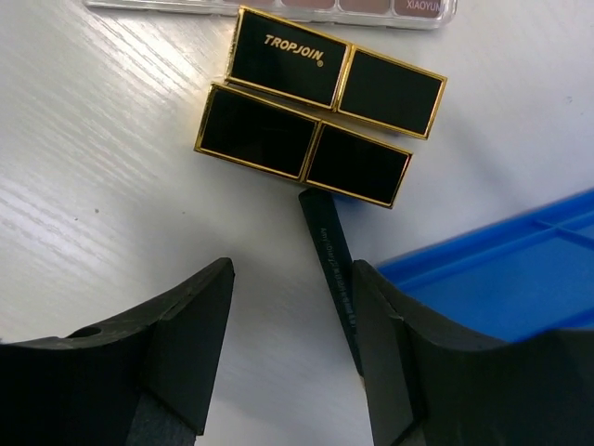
If the jaws kept going straight ahead, would they pass within 2.4 centimetres of the black gold-trimmed compact seen at 248,130? Yes or no?
No
How far is the black palette seen at 281,58 from where the fingertips are (centimeters)? Round it. Write numbers in words.
Eight centimetres
